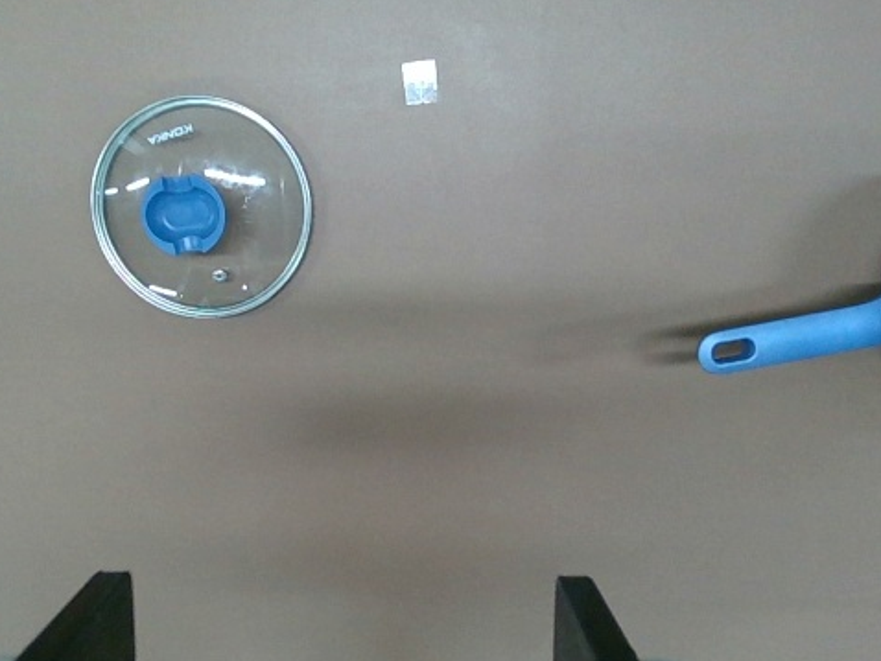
> Give me the width of the lid, please.
roughly 16.9 cm
> Estimate depth: the lid.
roughly 50.3 cm
